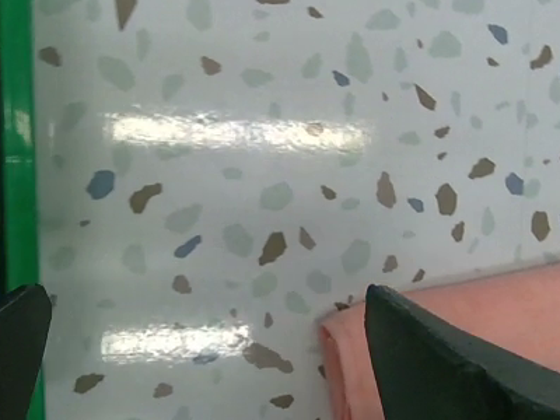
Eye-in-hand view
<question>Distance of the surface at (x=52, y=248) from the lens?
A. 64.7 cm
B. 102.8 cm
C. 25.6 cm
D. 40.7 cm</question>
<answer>C.</answer>
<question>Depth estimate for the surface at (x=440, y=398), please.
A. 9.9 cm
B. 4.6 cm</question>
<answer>A.</answer>
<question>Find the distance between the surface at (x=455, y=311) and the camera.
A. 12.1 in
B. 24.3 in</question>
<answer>A.</answer>
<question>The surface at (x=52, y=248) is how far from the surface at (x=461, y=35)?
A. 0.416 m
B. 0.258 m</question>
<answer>B.</answer>
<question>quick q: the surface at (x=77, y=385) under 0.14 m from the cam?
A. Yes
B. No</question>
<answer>B.</answer>
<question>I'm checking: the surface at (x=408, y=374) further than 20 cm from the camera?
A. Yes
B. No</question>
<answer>B.</answer>
